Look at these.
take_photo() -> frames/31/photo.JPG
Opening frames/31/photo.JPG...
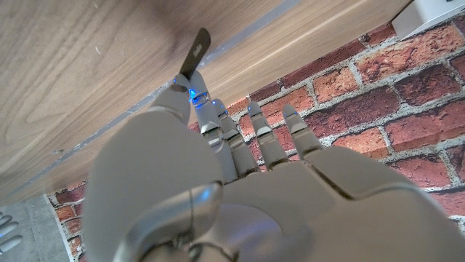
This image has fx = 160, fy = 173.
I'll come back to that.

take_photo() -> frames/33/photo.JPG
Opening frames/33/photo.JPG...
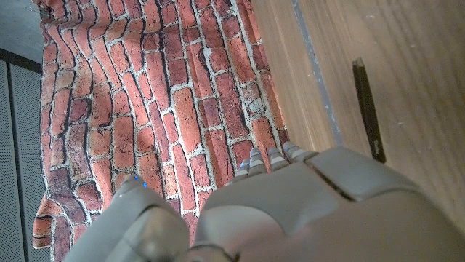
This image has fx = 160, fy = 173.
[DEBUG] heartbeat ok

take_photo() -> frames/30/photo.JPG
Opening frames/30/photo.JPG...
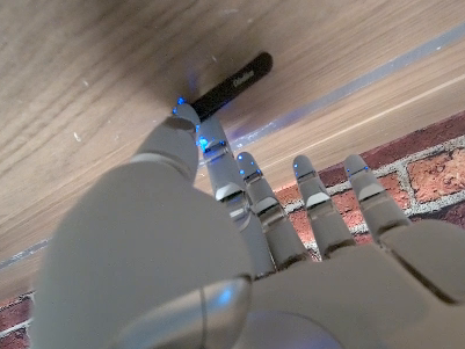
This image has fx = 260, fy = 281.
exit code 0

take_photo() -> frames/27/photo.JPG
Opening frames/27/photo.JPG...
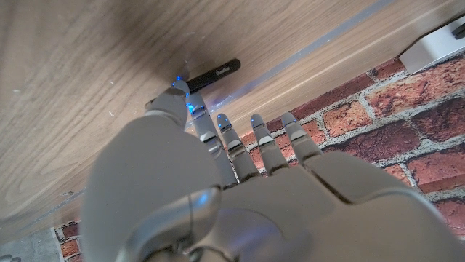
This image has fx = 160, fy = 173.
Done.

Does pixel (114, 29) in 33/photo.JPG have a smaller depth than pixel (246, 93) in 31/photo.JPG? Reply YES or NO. NO.
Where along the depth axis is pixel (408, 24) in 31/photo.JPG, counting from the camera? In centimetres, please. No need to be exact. 31 centimetres.
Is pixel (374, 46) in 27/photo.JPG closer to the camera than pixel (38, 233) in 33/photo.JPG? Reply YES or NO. YES.
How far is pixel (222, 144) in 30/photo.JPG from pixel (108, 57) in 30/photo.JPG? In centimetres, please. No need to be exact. 6 centimetres.
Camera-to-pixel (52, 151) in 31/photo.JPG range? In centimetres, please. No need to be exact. 31 centimetres.
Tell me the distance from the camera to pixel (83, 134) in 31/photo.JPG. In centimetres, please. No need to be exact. 29 centimetres.
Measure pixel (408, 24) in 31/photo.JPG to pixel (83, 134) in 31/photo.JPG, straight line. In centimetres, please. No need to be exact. 63 centimetres.
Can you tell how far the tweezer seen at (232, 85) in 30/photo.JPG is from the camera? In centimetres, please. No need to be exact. 13 centimetres.
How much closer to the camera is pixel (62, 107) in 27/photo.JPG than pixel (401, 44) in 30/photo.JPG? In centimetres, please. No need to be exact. 3 centimetres.
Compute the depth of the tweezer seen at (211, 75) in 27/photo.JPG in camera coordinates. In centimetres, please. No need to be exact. 14 centimetres.
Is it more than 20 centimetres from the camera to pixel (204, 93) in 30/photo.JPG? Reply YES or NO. NO.
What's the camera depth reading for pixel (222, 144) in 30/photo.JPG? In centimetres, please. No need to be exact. 14 centimetres.
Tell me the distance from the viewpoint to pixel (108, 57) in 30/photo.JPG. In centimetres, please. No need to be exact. 10 centimetres.
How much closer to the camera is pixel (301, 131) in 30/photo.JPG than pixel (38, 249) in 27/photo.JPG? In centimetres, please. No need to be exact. 44 centimetres.
